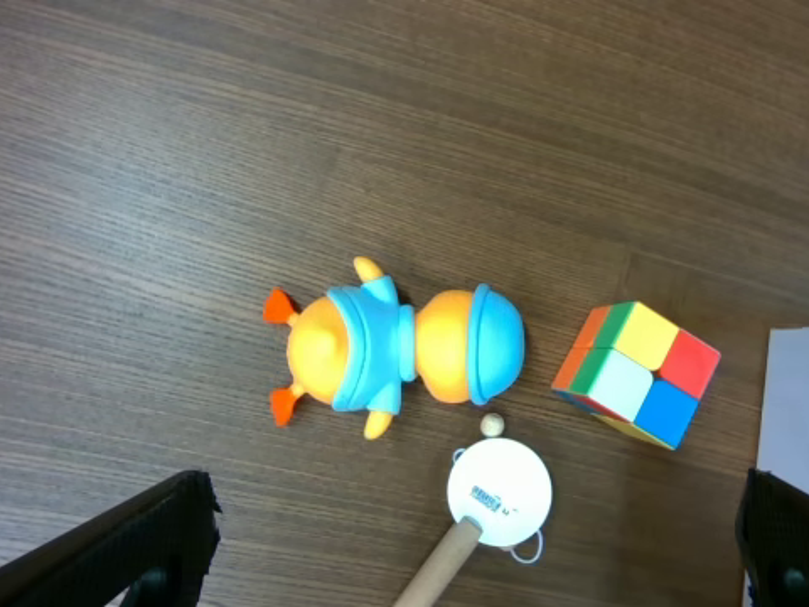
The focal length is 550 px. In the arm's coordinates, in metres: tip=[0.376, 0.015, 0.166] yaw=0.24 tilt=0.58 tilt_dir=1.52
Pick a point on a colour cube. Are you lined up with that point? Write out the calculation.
Colour cube: at (636, 375)
Where the gripper would land: (409, 408)
Gap right in the image ≈ 0.096 m
Gap up in the image ≈ 0.018 m
Image right, in the arm's axes = (cos(yaw), sin(yaw)) = (cos(0.24), sin(0.24)) = (0.971, 0.238)
Image up, in the arm's axes = (-sin(yaw), cos(yaw)) = (-0.238, 0.971)
Move = gap right × image right + gap up × image up = 0.096 × (0.971, 0.238) + 0.018 × (-0.238, 0.971) = (0.089, 0.040) m
Target = tip + move = (0.376, 0.015) + (0.089, 0.040) = (0.465, 0.055) m
Length of the move = √(0.089² + 0.040²) = 0.098 m
Lined up (within 0.02 m)? 0.098 ≥ 0.02, so no
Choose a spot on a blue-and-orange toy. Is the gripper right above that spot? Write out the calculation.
Blue-and-orange toy: at (395, 344)
Where the gripper would land: (409, 408)
Gap right in the image ≈ -0.009 m
Gap up in the image ≈ 0.030 m
Image right, in the arm's axes = (cos(yaw), sin(yaw)) = (cos(0.24), sin(0.24)) = (0.971, 0.238)
Image up, in the arm's axes = (-sin(yaw), cos(yaw)) = (-0.238, 0.971)
Move = gap right × image right + gap up × image up = -0.009 × (0.971, 0.238) + 0.030 × (-0.238, 0.971) = (-0.016, 0.027) m
Target = tip + move = (0.376, 0.015) + (-0.016, 0.027) = (0.360, 0.042) m
Length of the move = √((-0.016)² + 0.027²) = 0.031 m
Lined up (within 0.02 m)? 0.031 ≥ 0.02, so no
